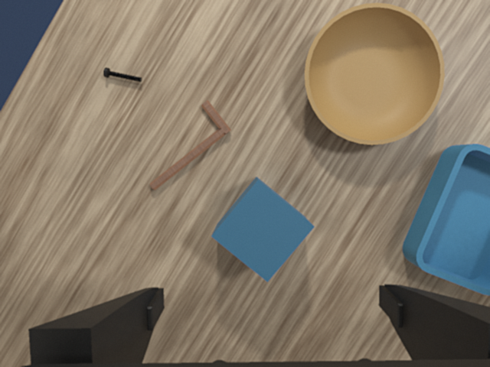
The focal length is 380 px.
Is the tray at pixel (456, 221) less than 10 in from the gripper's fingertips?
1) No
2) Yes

2)

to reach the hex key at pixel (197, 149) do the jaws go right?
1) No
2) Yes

1)

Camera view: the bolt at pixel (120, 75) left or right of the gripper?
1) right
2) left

2)

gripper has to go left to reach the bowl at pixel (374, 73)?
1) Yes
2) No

2)

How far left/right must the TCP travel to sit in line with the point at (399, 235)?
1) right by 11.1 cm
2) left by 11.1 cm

1)

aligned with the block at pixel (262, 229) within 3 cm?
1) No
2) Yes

2)

